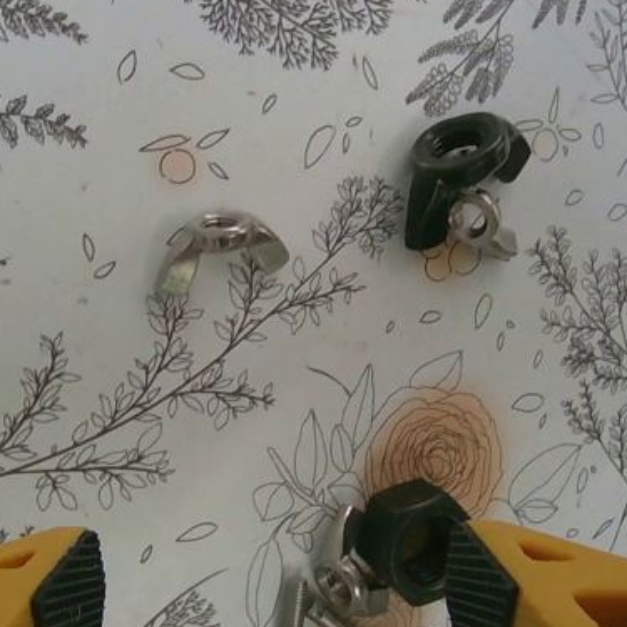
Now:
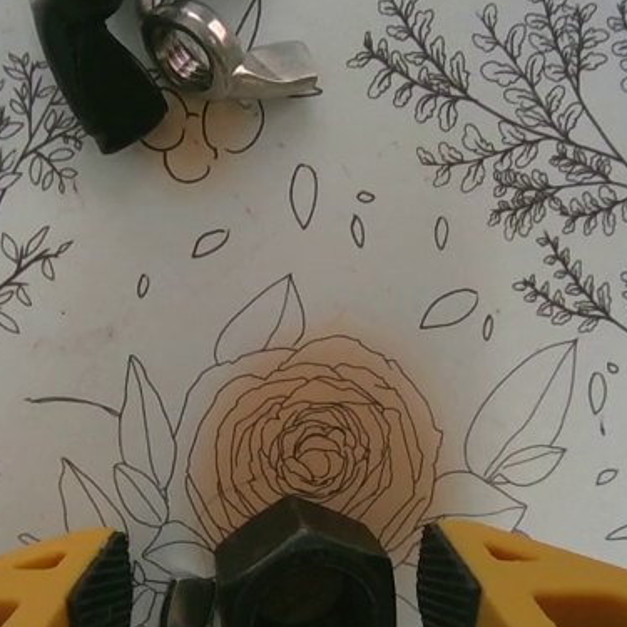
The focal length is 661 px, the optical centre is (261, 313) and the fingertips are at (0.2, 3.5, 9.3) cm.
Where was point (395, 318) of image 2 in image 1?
[501, 396]
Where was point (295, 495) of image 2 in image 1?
[421, 480]
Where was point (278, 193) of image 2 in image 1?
[471, 304]
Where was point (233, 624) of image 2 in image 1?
[383, 542]
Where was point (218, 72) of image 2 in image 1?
[485, 233]
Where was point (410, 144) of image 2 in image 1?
[539, 305]
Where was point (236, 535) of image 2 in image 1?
[383, 493]
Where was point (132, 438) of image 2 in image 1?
[351, 412]
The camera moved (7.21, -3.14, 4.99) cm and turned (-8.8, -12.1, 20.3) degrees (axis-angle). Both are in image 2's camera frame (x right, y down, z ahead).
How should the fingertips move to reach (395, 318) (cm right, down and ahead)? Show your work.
In image 1: (501, 396)
Lens distortion: small
Without the rotation = (501, 396) rotated by (8.8, 12.1, -20.3) degrees = (670, 174)
Shift in x = 670 - 395 = 275 px
Pixels from centre = 670 - 261 = 409 px
Depth = (focal length * move right - pixels from centre * move ahead) / shift = (661 * 7.21 - 409 * 4.99) / 275 = (4765.81 - 2040.91) / 275 = 2724.9 / 275 = 9.9 cm
Right of the camera = (x - centre x) * depth / focal length = (395 - 261) * 9.9 / 661 = 2.0 cm
Down from the camera = (y - centre y) * depth / focal length = (318 - 313) * 9.9 / 661 = 0.1 cm
From the fingertips = (right, down, depth) - fingertips = (2.0, 0.1, 9.9) - (0.2, 3.5, 9.3) = (1.8, -3.4, 0.6) cm
Is that point where the fingertips would close? no
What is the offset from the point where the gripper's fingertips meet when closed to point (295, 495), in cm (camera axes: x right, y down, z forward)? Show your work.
In image 1: (421, 480)
Lens distortion: small
Without the rotation = (421, 480) rotated by (8.8, 12.1, -20.3) degrees = (606, 292)
Shift in x = 606 - 295 = 311 px
Pixels from centre = 606 - 261 = 345 px
Depth = (focal length * move right - pixels from centre * move ahead) / shift = (661 * 7.21 - 345 * 4.99) / 311 = (4765.81 - 1721.55) / 311 = 3044.26 / 311 = 9.8 cm
Right of the camera = (x - centre x) * depth / focal length = (295 - 261) * 9.8 / 661 = 0.5 cm
Down from the camera = (y - centre y) * depth / focal length = (495 - 313) * 9.8 / 661 = 2.7 cm
From the fingertips = (right, down, depth) - fingertips = (0.5, 2.7, 9.8) - (0.2, 3.5, 9.3) = (0.3, -0.8, 0.5) cm
Is that point where the fingertips would close? maybe
